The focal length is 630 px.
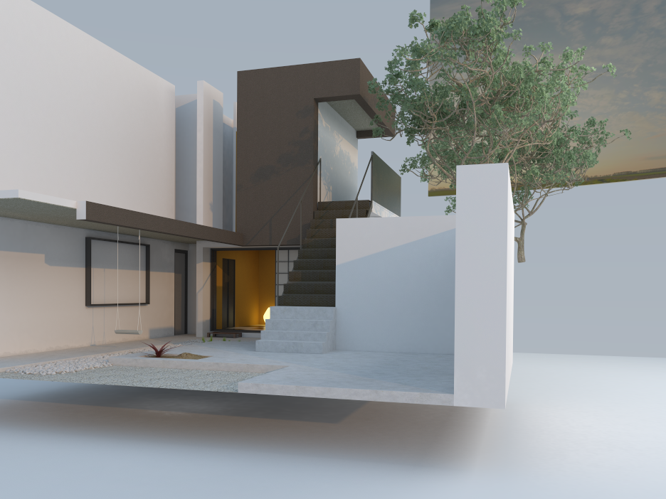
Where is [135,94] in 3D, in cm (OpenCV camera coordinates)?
(-412, -321, 1334)

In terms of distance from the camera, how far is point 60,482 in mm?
5533

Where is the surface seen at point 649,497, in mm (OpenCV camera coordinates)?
(2739, 2138, 5308)

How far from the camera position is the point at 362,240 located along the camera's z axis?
34.9ft

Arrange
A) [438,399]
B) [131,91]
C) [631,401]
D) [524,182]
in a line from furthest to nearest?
[524,182] > [131,91] > [631,401] > [438,399]

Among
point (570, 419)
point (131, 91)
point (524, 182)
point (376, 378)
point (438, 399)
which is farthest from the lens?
point (524, 182)

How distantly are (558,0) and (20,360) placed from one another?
21.5 meters

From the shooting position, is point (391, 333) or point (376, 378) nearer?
point (376, 378)

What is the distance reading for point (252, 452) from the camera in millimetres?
6656

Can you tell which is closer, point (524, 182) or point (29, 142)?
point (29, 142)

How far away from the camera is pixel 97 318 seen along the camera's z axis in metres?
11.9

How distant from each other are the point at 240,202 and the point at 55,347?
4.90 m

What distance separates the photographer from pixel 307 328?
10.4 meters

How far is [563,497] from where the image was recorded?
5261 mm

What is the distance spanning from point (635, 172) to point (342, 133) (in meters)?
11.3

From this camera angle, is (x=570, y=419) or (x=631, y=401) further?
(x=631, y=401)

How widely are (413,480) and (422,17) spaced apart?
7.84 metres

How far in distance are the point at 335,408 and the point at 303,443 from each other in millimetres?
2209

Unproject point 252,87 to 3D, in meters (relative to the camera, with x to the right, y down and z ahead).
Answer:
(-1.73, -3.45, 13.77)

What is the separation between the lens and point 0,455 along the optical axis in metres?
6.40

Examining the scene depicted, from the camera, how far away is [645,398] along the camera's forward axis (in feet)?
34.2

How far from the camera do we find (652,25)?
21196 millimetres

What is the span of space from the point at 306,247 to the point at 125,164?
13.4 feet
